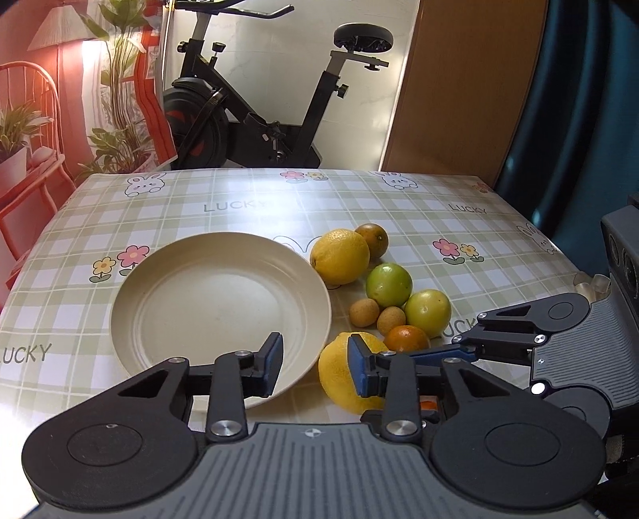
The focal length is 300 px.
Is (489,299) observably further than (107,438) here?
Yes

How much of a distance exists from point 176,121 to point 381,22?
0.962m

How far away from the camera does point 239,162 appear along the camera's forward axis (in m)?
1.209

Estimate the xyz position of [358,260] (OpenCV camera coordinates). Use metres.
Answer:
(0.043, -0.009, 0.284)

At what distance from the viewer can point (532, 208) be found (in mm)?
576

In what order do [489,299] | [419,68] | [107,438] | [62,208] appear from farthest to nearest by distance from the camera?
[419,68], [62,208], [489,299], [107,438]

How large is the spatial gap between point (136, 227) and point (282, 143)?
87.1cm

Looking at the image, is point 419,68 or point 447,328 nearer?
point 447,328

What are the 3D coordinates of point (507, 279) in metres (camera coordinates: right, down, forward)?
(0.271, 0.013, 0.355)

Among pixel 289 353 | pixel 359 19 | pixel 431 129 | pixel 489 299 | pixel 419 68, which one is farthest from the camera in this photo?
pixel 359 19

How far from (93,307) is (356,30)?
3.047 ft

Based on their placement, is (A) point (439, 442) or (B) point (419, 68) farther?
(B) point (419, 68)

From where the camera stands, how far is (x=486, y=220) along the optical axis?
0.472 metres

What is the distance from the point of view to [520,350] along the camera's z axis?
5.43 inches

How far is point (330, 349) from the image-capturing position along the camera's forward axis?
0.668 ft

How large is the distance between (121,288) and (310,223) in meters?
0.245

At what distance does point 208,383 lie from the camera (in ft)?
0.296

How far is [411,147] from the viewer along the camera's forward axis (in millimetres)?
687

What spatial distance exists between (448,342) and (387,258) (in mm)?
130

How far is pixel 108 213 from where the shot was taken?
0.357m

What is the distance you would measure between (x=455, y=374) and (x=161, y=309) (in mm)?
247

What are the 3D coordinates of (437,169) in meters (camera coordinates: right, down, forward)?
(0.324, -0.262, 0.703)

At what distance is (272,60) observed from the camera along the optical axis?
3.595 feet
